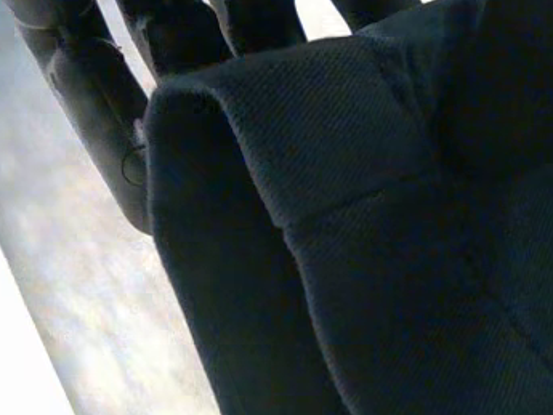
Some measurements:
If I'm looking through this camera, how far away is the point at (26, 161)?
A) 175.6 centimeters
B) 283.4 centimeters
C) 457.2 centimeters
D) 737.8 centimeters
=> A)
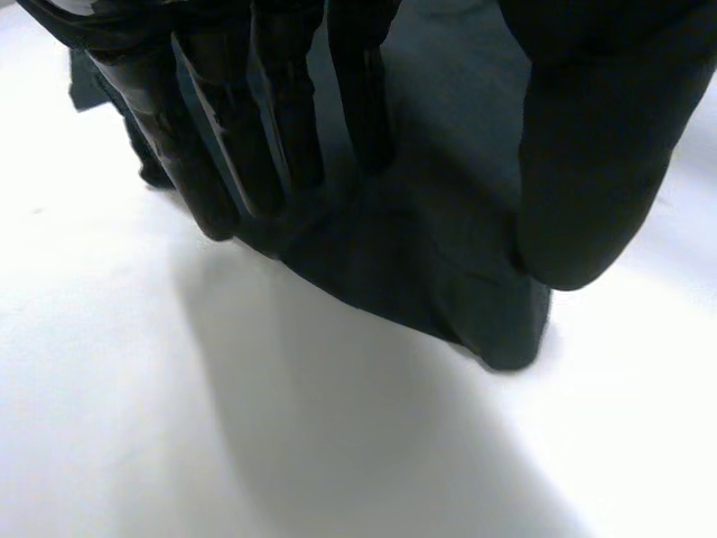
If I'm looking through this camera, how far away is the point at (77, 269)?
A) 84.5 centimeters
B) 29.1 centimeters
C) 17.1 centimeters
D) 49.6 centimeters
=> B)
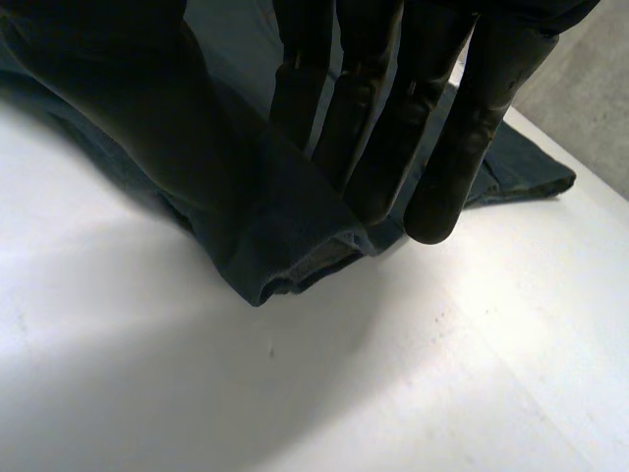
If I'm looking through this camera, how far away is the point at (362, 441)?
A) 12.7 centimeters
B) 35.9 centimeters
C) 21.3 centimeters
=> A)
